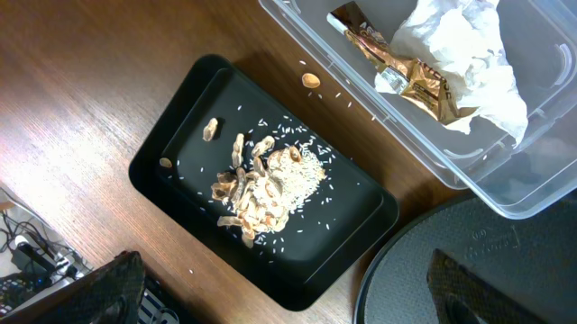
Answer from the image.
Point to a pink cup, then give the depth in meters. no pink cup in view
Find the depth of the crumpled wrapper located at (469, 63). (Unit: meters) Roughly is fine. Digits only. 0.28
